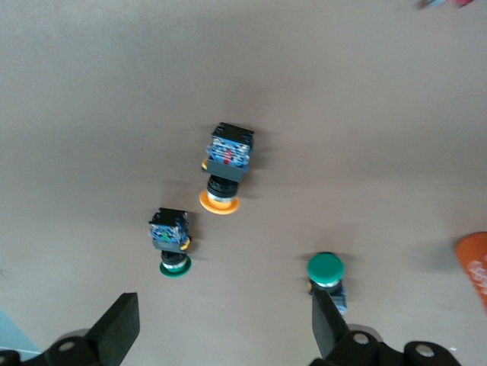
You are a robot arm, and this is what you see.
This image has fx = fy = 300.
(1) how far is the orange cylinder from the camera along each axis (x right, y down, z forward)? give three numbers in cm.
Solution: (20.9, 5.9, 27.2)
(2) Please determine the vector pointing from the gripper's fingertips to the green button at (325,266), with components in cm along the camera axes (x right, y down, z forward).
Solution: (9.4, 2.2, 14.7)
